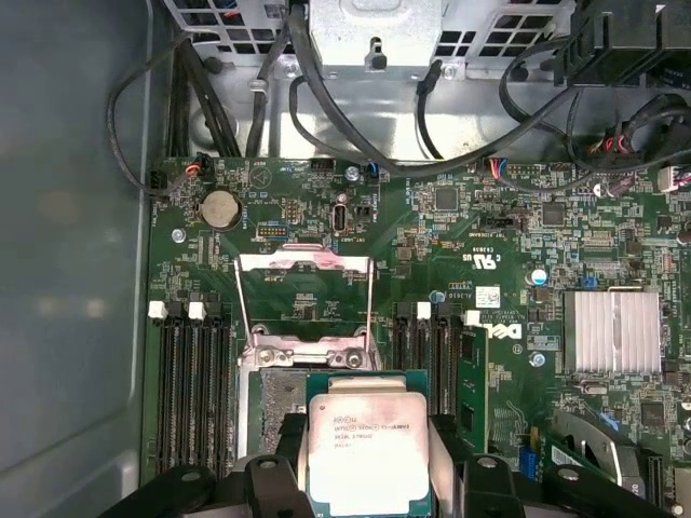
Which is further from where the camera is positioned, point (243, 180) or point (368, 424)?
point (243, 180)

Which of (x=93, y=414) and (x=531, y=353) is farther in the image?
(x=531, y=353)

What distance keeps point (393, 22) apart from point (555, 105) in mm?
107

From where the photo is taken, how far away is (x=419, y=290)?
23.0 centimetres

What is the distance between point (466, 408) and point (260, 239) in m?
0.137

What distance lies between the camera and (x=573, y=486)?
100mm

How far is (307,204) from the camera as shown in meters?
0.234

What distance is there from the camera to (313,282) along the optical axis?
23.2 cm

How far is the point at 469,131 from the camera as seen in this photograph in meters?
0.249

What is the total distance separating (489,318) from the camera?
229 millimetres

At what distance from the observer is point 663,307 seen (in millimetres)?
227

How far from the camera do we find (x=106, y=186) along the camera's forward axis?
0.646 feet

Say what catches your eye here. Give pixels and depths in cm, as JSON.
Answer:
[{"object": "cpu cover", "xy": [283, 261], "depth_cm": 23.1}, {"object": "finned heatsink", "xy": [612, 329], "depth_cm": 21.8}]

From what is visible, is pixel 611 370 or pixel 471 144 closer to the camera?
pixel 611 370

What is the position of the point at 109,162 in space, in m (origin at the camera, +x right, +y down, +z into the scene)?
(-0.109, -0.047, 0.198)

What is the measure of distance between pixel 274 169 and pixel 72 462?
0.541 ft

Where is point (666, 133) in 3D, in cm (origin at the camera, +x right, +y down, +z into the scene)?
(17.3, -7.0, 22.7)

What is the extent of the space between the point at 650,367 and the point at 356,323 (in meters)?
0.151
